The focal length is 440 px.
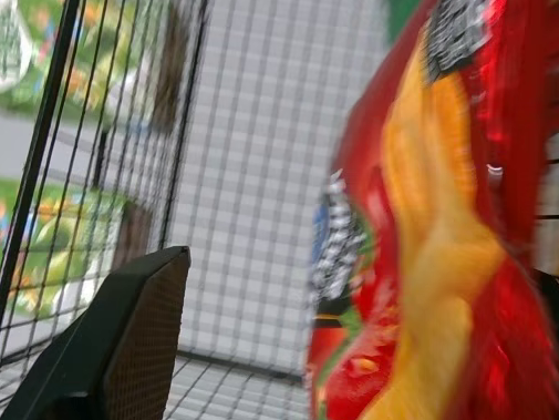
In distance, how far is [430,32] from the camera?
0.337ft

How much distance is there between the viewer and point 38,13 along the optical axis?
271 millimetres

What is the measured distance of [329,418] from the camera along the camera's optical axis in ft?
0.395

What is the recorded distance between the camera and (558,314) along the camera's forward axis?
0.235 feet

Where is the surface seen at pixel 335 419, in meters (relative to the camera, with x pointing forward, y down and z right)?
(0.116, 0.056, 0.015)

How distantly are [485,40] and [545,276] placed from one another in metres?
0.044

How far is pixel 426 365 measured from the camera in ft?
0.244

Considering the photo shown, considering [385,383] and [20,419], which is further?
[385,383]

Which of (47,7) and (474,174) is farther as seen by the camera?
(47,7)

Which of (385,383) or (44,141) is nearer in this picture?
(385,383)

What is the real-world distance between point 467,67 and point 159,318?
0.075 m

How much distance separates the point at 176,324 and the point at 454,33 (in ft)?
0.282

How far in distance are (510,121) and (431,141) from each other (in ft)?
0.061

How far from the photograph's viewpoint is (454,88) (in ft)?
0.276

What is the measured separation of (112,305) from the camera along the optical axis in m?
0.072

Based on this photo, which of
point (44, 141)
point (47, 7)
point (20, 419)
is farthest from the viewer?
point (47, 7)

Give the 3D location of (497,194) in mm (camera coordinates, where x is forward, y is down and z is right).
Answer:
(71, -2, 36)

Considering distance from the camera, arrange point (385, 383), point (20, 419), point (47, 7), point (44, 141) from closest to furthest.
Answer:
point (20, 419) < point (385, 383) < point (44, 141) < point (47, 7)

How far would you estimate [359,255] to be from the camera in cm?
14.2

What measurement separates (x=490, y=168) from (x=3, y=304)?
0.148 metres

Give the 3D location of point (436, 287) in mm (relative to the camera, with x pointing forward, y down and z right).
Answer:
(75, 13, 27)

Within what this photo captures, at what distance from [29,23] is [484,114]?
0.291m

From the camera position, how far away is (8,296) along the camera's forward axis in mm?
145
